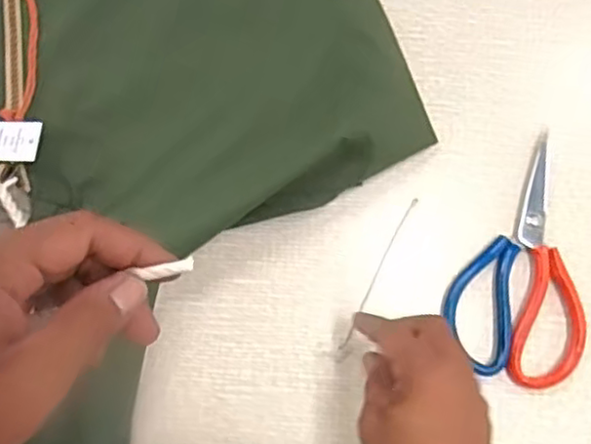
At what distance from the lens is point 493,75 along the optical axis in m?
0.540

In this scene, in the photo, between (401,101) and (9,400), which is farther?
(401,101)

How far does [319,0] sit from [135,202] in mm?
209

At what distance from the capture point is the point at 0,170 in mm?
466

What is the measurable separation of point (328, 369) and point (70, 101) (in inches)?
11.01

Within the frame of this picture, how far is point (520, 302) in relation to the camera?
0.503 m

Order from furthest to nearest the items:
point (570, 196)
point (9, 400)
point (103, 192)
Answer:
point (570, 196), point (103, 192), point (9, 400)

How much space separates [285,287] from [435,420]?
16.4 cm

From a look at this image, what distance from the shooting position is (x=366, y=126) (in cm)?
47.9

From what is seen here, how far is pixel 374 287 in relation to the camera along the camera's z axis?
503mm

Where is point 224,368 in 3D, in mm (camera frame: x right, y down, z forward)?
(-53, 109, 489)

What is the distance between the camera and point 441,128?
529 millimetres

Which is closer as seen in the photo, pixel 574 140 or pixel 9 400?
pixel 9 400

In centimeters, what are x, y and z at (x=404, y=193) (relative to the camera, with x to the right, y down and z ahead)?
(8.5, -2.2, 51.8)

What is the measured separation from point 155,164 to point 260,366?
0.558 feet

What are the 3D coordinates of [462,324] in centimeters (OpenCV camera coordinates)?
(12.5, 7.6, 49.8)

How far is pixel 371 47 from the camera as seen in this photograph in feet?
1.621

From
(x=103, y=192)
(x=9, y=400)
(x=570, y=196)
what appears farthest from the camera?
(x=570, y=196)

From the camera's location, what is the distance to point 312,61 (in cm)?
48.8

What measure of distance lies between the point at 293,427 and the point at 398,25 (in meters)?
0.332

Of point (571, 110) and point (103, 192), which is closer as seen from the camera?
point (103, 192)

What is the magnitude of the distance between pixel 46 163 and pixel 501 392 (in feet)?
1.235

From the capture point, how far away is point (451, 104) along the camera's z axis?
1.749 ft
